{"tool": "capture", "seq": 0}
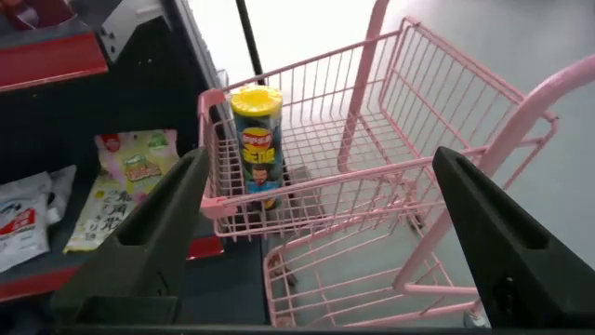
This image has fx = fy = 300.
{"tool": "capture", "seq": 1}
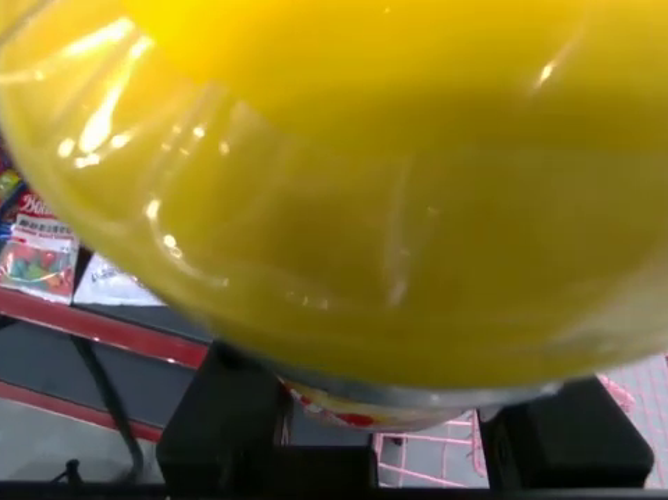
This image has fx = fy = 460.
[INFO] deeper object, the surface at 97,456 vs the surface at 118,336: the surface at 97,456
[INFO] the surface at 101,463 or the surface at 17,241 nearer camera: the surface at 17,241
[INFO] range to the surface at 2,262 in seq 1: 654 mm
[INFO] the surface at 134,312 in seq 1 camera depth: 649 mm
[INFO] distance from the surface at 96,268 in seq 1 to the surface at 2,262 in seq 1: 132 mm
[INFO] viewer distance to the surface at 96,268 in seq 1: 660 mm
